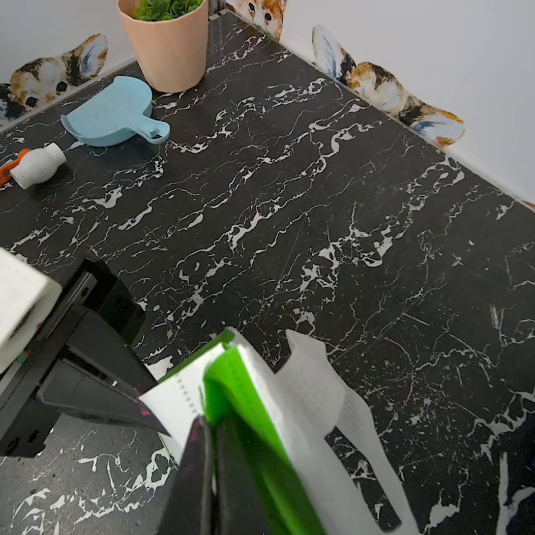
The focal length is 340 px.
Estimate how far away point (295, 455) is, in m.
0.084
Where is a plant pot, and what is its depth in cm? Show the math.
Position in the image: (169, 45)
Edge pixels: (126, 32), (207, 32)
Span in the image = 207 - 126 = 81 px
Actual span ≈ 12.0 cm
Depth = focal length × actual span / span in the image = 340 × 12.0 / 81 = 50.4 cm
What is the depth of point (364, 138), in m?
0.508
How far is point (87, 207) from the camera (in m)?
0.475
